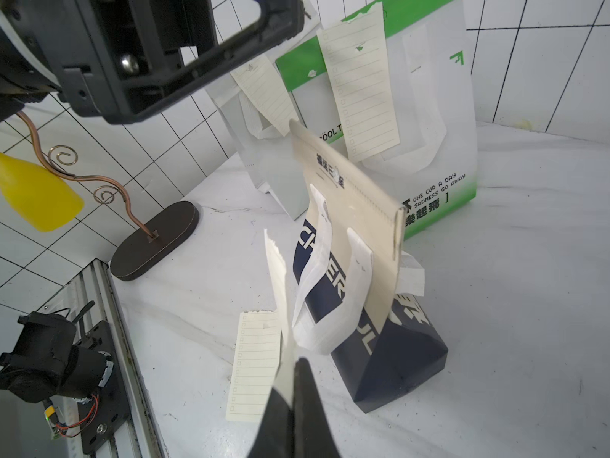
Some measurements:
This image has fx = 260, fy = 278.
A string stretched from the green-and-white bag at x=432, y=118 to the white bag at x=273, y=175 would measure 24.3cm.
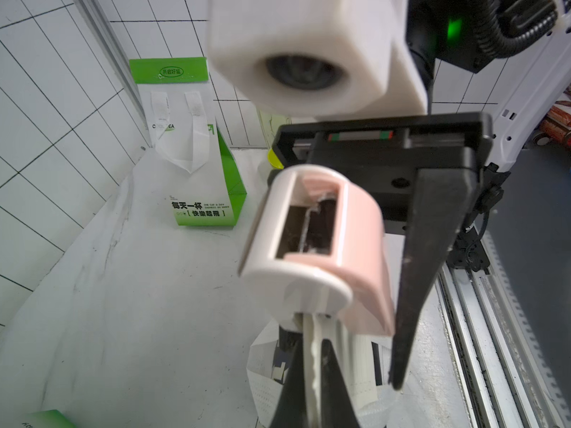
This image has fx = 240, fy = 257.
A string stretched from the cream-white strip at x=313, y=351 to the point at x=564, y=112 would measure 85.0cm.
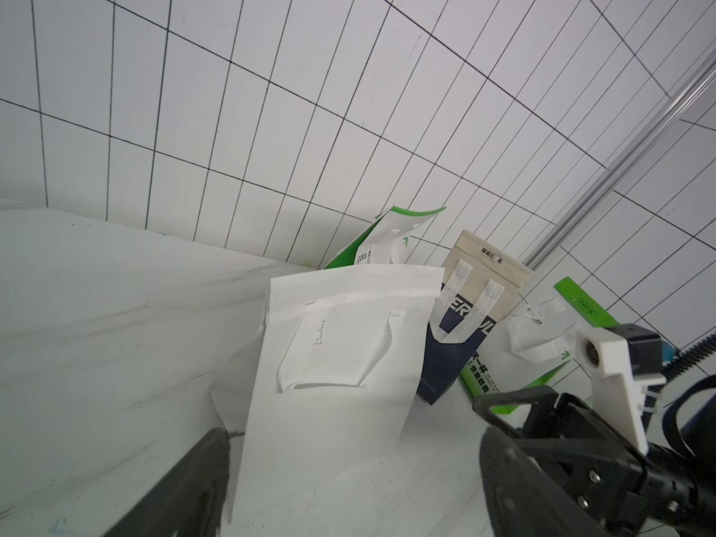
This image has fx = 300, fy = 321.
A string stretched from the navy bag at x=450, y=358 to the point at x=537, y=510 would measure 45.6cm.
